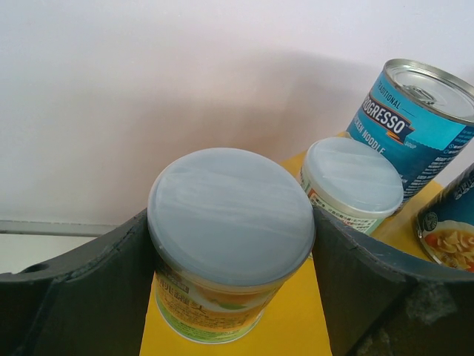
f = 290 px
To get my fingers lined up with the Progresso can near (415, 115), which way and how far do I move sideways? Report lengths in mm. Right by 123 mm.
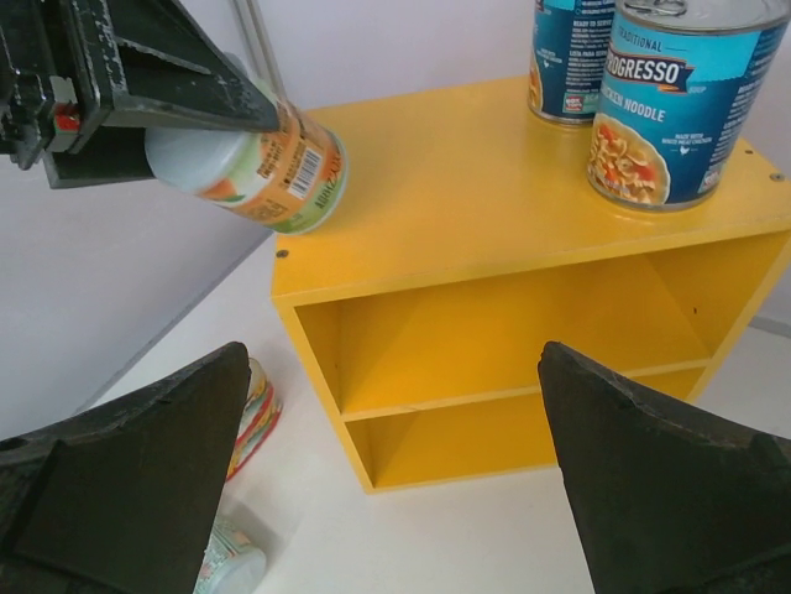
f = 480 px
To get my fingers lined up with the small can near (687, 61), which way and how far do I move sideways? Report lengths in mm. Right by 148 mm.
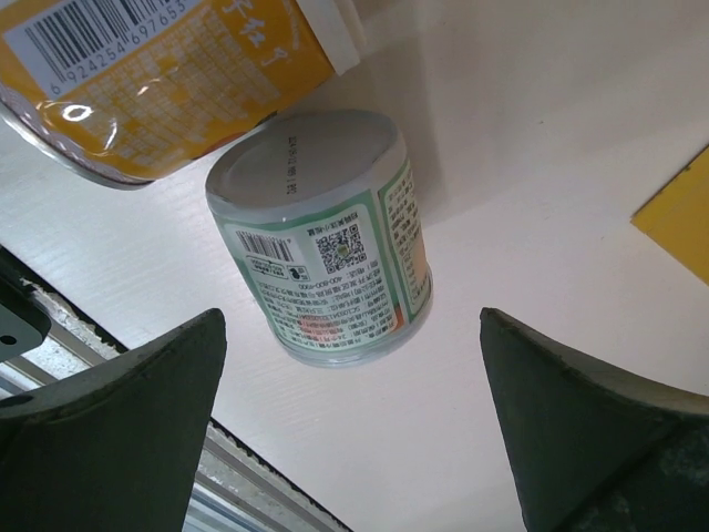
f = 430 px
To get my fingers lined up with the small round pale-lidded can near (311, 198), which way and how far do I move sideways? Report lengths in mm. Left by 10 mm.
